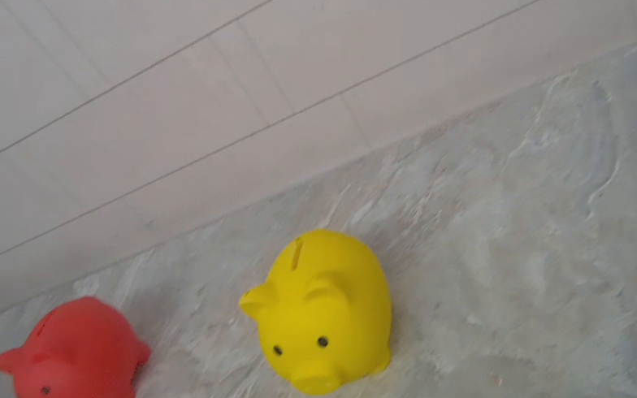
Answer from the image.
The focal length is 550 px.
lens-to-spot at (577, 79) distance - 530 millimetres
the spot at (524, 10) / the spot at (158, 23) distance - 381 millimetres
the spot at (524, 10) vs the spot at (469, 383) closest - the spot at (469, 383)
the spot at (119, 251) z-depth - 804 millimetres
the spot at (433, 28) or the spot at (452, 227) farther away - the spot at (433, 28)
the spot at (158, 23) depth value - 580 millimetres
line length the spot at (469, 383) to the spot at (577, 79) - 315 millimetres
